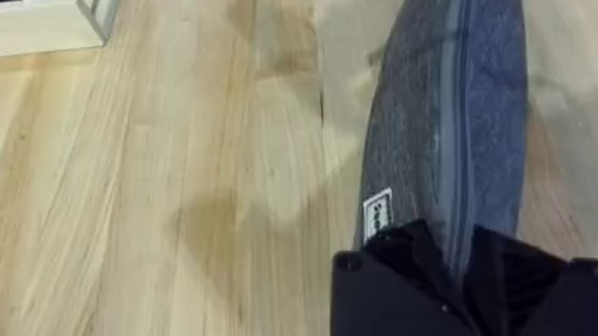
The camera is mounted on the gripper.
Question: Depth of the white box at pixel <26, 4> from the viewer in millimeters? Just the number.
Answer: 369

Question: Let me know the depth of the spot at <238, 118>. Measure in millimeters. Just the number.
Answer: 336

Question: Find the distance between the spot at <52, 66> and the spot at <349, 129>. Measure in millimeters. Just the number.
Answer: 243

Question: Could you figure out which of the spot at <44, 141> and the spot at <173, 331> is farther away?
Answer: spot at <44, 141>

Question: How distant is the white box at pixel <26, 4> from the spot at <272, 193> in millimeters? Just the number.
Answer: 234

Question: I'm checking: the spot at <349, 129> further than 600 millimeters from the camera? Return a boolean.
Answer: False

